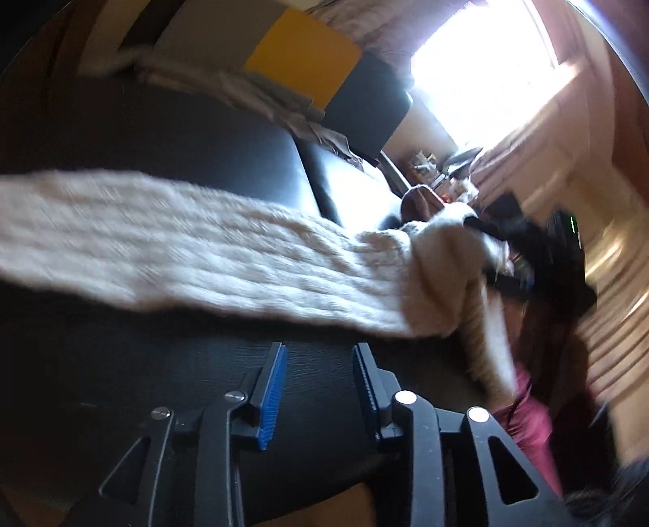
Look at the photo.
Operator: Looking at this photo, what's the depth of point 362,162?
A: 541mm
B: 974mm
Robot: B
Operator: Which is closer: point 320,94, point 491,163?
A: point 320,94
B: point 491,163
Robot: A
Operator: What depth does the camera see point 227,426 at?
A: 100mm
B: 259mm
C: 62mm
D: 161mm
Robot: C
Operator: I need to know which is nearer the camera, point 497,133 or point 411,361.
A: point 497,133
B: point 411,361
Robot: B
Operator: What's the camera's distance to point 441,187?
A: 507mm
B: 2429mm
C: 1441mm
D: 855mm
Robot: C
